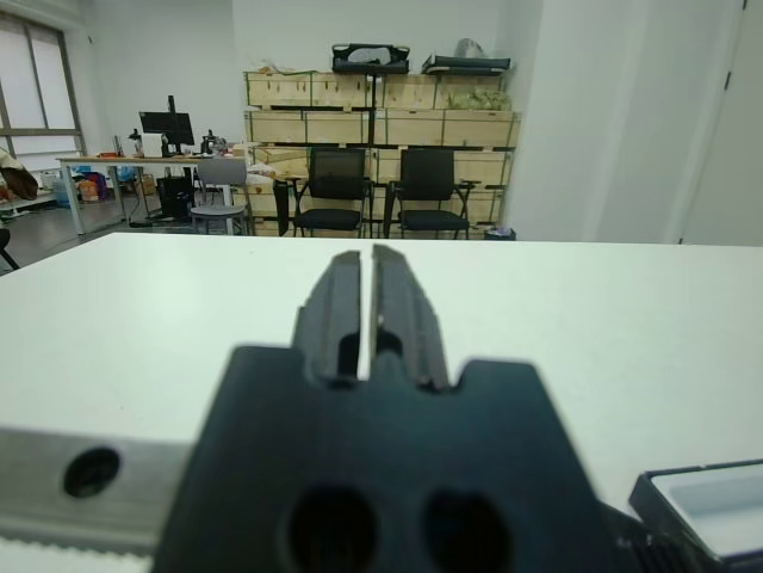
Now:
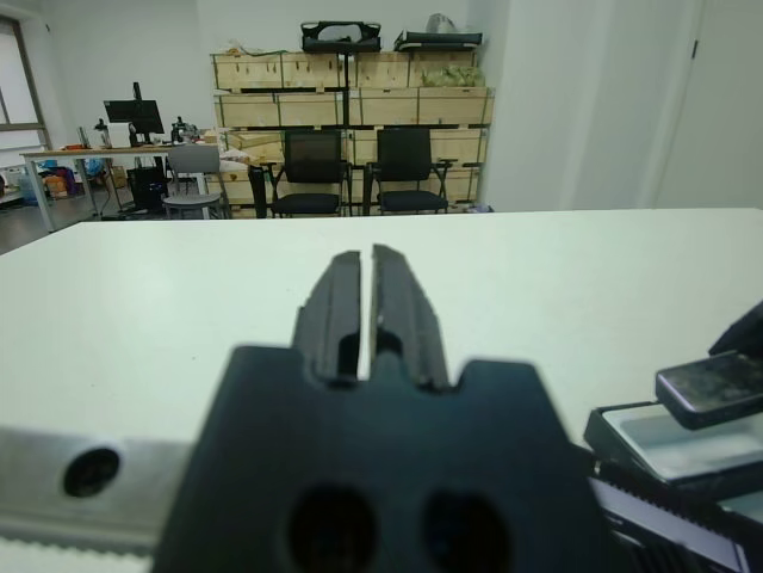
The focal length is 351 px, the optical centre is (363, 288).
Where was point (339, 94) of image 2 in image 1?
[365, 114]
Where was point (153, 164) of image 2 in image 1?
[182, 174]
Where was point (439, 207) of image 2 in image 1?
[460, 227]
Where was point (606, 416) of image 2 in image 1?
[654, 481]
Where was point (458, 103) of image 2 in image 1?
[483, 126]
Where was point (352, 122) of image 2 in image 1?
[377, 141]
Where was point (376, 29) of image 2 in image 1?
[405, 52]
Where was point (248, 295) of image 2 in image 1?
[269, 315]
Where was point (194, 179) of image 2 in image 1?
[221, 190]
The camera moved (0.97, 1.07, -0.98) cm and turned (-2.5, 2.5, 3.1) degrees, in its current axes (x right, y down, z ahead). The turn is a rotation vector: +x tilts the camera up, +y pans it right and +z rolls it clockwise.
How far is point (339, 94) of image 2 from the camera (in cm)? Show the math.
Match in image 1: (365, 114)
Lens distortion: small
Without the rotation = (365, 114) rotated by (2.5, -2.5, -3.1) degrees = (339, 95)
Shift in y = 95 - 94 = 1 px, too small to triangulate
Estimated depth: about 284.1 cm
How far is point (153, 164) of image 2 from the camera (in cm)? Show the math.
Match in image 1: (182, 174)
Lens distortion: small
Without the rotation = (182, 174) rotated by (2.5, -2.5, -3.1) degrees = (153, 165)
Shift in y = 165 - 164 = 1 px, too small to triangulate
Estimated depth: about 345.7 cm
